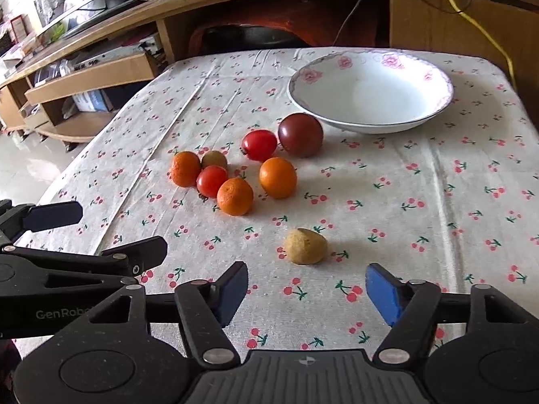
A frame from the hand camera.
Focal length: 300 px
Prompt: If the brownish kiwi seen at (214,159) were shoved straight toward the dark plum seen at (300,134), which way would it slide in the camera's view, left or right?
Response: right

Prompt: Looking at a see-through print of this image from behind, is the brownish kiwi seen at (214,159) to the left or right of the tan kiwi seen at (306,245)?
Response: right

